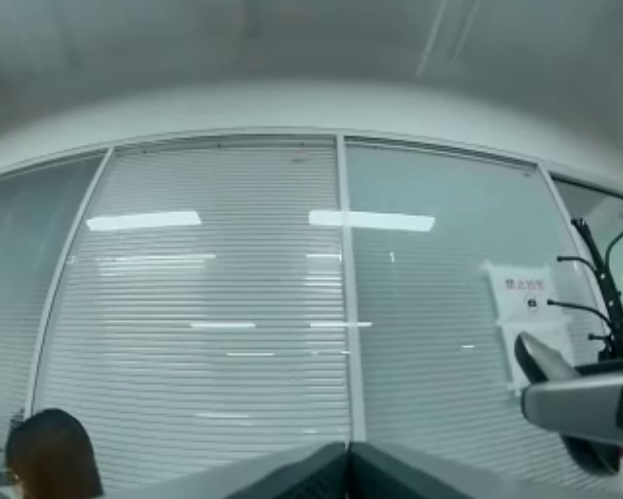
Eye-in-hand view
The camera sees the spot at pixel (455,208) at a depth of 110.3 cm.
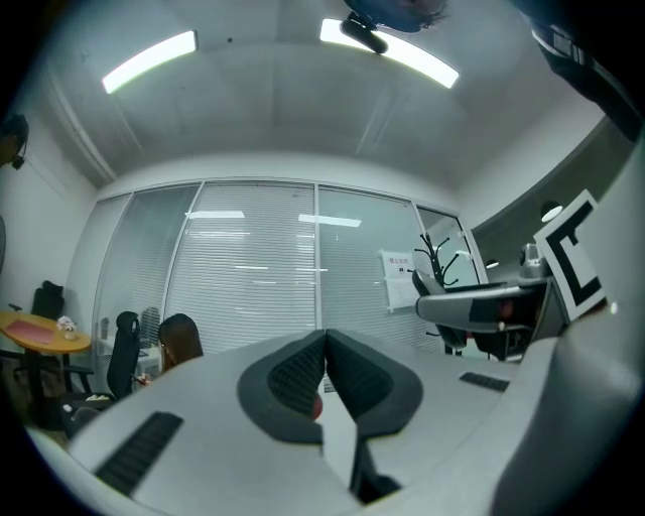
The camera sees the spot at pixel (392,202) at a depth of 142.9 cm.
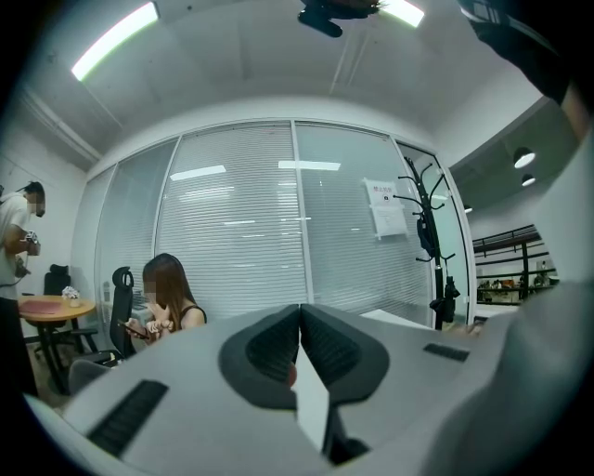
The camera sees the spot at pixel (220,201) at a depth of 85.4 cm.
